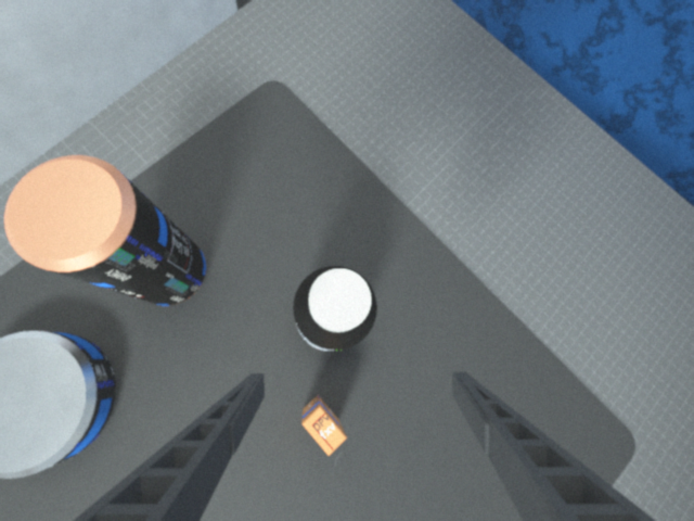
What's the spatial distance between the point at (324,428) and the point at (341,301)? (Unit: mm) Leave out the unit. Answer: 84
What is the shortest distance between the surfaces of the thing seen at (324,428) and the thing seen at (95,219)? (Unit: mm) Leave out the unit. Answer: 115
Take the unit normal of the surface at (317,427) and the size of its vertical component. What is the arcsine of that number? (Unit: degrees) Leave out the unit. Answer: 90
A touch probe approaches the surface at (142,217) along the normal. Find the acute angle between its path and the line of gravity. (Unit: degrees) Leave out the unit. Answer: 90
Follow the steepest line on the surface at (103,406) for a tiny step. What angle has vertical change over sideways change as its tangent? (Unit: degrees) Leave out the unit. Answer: 90
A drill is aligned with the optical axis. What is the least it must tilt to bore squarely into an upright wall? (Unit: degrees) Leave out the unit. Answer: 76
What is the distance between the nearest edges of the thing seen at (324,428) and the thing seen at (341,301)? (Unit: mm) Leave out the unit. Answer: 32
